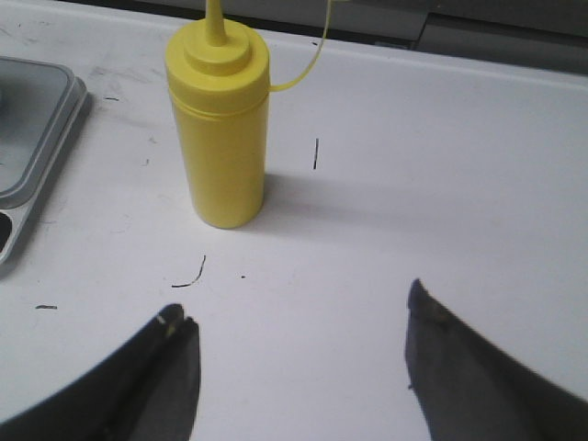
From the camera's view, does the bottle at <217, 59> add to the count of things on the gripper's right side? no
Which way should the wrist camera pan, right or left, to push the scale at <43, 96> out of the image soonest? right
